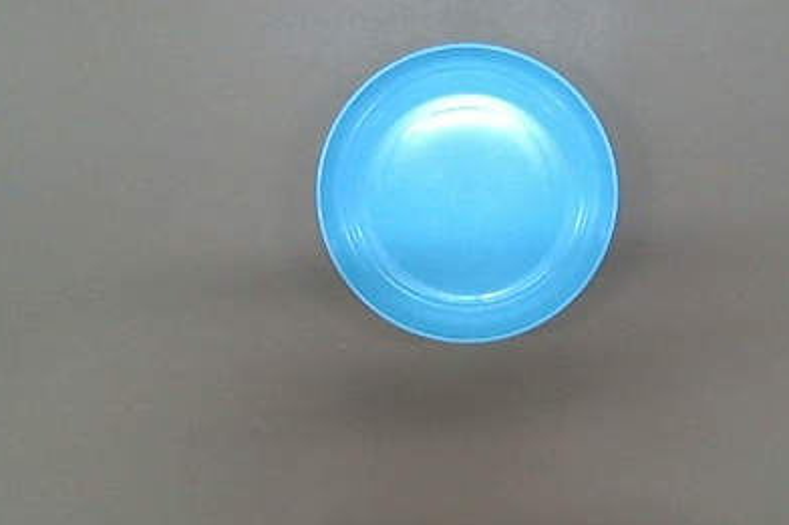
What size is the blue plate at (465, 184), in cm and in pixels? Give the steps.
Physical size ~ 19.8 cm
Edges: (317, 193), (616, 193)
Size in pixels = 616 - 317 = 299 px
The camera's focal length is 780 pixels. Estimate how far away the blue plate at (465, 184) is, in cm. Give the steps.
Depth = focal length * physical size / size in pixels = 780 * 19.8 / 299 = 51.7 cm
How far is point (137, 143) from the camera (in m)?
0.532
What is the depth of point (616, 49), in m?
0.518
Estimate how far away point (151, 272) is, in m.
0.551
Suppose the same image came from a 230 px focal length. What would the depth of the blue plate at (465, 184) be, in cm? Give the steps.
Depth = focal length * physical size / size in pixels = 230 * 19.8 / 299 = 15.2 cm
